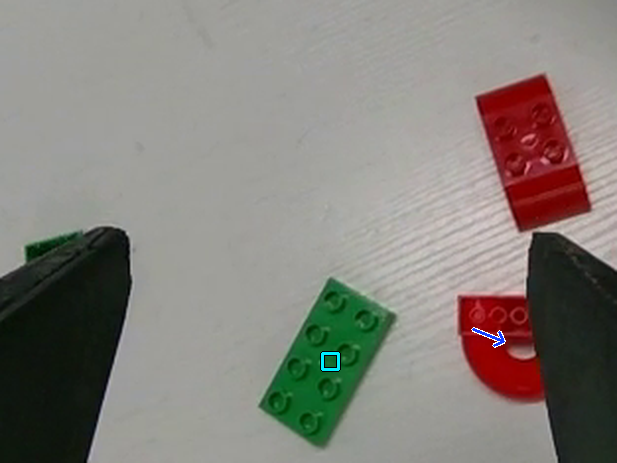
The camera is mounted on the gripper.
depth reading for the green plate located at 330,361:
327 mm.
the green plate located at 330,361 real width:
33 mm.
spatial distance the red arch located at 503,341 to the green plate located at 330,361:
74 mm.
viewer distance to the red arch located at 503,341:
304 mm.
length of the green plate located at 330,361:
63 mm.
